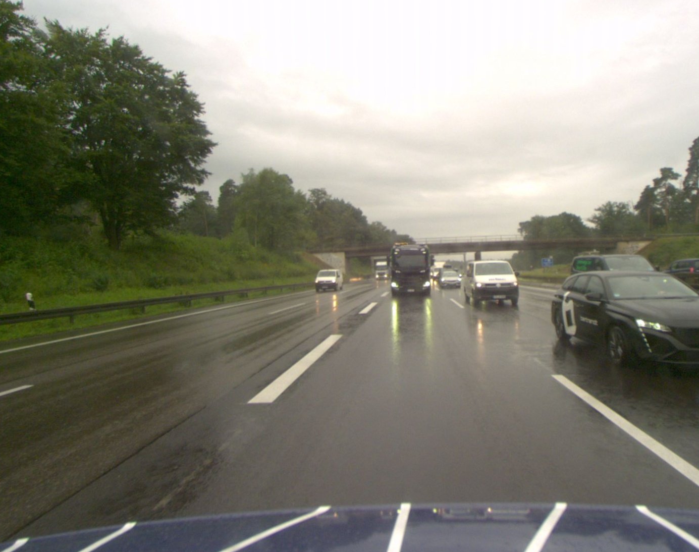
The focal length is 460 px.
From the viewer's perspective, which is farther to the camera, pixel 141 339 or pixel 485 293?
pixel 485 293

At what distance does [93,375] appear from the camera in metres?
8.83

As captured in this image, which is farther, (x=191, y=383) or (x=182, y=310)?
(x=182, y=310)

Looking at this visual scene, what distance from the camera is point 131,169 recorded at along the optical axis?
107 feet

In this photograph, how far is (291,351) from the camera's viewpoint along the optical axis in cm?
1006

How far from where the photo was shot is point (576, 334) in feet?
26.6

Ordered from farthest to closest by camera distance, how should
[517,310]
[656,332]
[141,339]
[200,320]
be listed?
[200,320]
[517,310]
[141,339]
[656,332]

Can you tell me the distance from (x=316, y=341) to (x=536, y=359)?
5334 mm

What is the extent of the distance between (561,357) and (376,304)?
1422 centimetres

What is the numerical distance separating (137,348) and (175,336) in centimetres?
203

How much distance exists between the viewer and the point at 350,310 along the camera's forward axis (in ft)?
64.8

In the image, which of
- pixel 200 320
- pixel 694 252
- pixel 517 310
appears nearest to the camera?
pixel 517 310

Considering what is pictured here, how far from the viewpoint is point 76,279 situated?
21904 millimetres

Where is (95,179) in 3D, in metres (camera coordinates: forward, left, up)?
(27.67, 13.84, 5.37)

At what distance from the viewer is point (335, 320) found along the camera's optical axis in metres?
16.0

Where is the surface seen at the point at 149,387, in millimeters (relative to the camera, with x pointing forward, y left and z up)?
(7543, 2994, -1716)

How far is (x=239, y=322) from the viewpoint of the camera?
17198mm

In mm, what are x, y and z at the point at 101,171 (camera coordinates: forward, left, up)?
(32986, 16090, 6940)

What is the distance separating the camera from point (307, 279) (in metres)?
56.1

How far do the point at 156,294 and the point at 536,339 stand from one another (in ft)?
68.7

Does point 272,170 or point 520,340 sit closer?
point 520,340

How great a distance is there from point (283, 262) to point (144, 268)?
29.0 meters

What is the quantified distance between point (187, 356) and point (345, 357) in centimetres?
347
